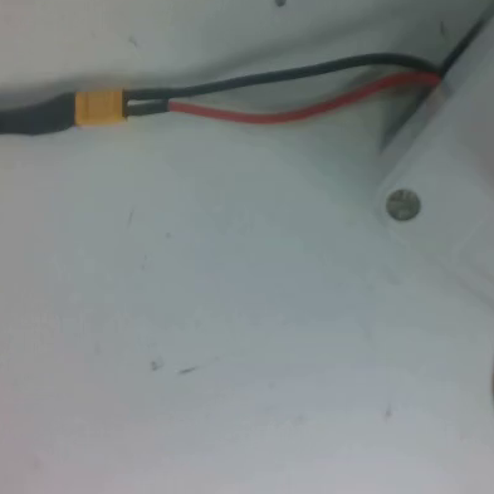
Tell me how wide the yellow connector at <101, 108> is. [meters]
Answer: 0.011 m
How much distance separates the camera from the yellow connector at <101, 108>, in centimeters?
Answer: 23.5 cm
